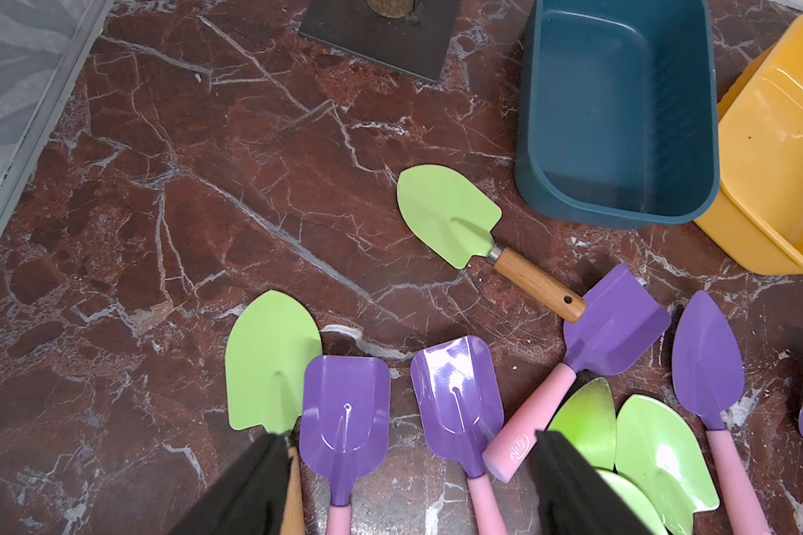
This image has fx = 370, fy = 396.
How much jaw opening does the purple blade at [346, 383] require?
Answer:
Probably around 0.067 m.
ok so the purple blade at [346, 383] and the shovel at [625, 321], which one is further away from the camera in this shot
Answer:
It would be the shovel.
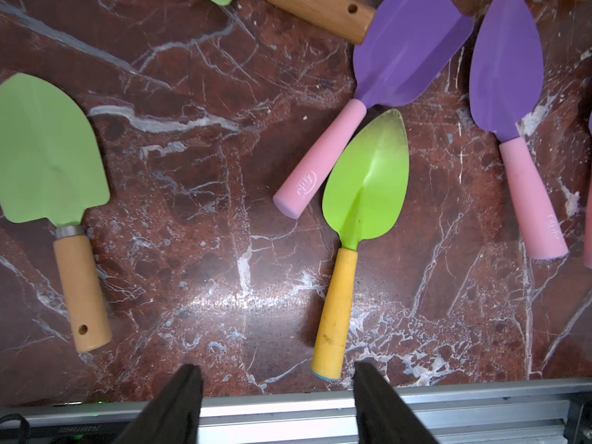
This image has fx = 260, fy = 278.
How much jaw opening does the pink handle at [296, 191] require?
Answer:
Probably around 0.022 m.
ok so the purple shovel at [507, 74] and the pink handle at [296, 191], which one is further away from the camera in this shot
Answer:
It would be the purple shovel.
